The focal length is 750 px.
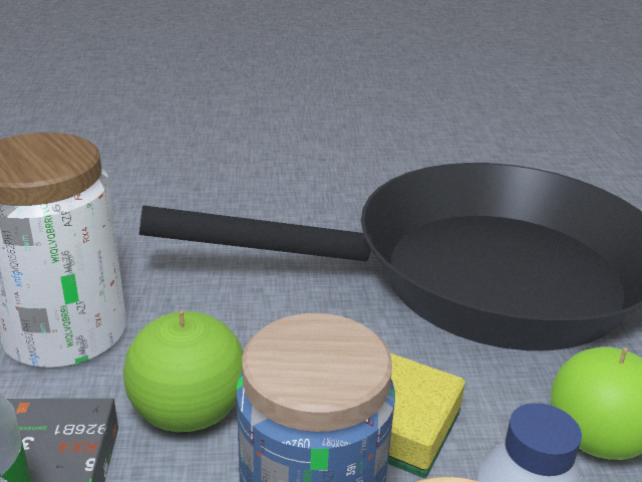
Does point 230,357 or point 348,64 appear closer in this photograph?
point 230,357

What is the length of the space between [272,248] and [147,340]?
0.152m

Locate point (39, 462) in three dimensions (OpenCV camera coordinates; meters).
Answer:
(-0.149, 0.117, 0.397)

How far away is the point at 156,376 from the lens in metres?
0.417

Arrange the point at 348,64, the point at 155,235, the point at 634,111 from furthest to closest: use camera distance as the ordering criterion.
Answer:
the point at 348,64 → the point at 634,111 → the point at 155,235

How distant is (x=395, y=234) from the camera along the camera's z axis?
2.116 feet

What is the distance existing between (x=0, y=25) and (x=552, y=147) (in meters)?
0.862

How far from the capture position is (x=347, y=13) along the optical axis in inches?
51.59

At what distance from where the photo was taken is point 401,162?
0.795m

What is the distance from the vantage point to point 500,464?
0.328 meters

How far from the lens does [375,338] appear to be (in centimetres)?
35.0

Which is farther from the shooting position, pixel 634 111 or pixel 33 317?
pixel 634 111

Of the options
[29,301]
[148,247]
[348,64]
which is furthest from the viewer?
[348,64]

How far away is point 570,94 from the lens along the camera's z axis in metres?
0.992

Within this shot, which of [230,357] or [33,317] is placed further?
[33,317]

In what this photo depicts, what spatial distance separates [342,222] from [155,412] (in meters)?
0.303

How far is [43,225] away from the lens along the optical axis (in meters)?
0.439

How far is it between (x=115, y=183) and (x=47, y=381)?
0.933 feet

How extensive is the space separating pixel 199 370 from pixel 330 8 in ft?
3.415

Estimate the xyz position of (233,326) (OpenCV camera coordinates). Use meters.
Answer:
(-0.064, 0.062, 0.544)

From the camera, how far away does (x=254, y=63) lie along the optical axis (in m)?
1.058

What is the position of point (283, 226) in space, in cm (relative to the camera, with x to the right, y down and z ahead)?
(-2.8, -1.1, 55.8)

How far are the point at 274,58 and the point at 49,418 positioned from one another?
75.4 cm
